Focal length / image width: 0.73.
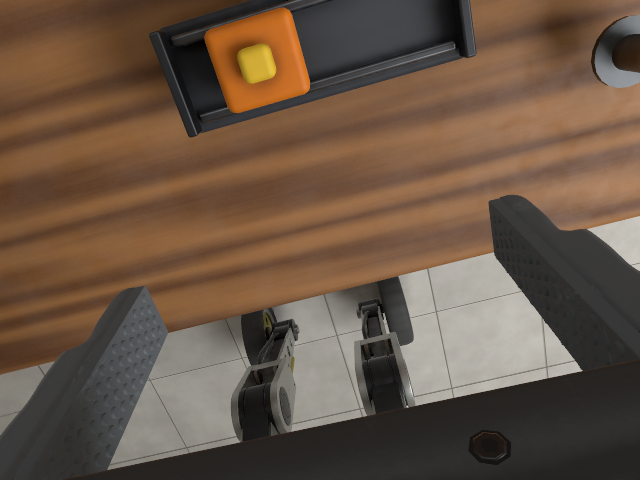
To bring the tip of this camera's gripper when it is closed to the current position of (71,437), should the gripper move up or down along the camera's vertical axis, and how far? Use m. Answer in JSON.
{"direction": "down", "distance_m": 0.033}

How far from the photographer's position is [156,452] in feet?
5.215

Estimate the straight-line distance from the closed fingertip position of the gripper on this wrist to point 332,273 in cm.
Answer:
32.8

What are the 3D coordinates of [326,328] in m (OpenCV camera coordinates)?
(0.019, 0.262, 1.396)

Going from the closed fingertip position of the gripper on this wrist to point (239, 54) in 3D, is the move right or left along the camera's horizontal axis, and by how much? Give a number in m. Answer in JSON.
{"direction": "left", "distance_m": 0.051}

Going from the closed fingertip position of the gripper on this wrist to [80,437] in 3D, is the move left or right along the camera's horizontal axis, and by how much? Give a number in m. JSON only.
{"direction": "left", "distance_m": 0.053}

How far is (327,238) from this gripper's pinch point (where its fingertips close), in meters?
0.311

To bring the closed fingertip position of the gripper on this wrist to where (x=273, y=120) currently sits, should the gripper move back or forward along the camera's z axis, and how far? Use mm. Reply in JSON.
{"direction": "forward", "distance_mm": 262}

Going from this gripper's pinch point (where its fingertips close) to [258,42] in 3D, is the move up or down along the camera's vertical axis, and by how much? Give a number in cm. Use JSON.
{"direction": "up", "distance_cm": 13.9}

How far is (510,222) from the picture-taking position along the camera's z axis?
127mm

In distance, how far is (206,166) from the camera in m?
0.430

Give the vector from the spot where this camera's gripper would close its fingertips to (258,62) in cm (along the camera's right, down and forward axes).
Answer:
(-3.9, -12.4, 15.0)

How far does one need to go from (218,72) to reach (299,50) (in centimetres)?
5.6

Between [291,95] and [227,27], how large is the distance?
0.059 metres

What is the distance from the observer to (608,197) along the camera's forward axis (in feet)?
1.482

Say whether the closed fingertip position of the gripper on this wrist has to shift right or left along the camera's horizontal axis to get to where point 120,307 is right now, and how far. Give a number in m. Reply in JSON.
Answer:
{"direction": "left", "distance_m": 0.060}

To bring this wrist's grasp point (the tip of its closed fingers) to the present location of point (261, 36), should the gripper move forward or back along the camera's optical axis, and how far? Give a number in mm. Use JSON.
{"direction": "forward", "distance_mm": 154}

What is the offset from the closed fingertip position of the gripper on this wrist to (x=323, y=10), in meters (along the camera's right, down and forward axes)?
(0.003, -0.175, 0.187)

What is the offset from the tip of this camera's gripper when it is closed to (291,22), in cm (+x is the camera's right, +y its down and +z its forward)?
(-1.8, -15.1, 15.4)

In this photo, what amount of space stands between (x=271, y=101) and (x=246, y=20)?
53mm
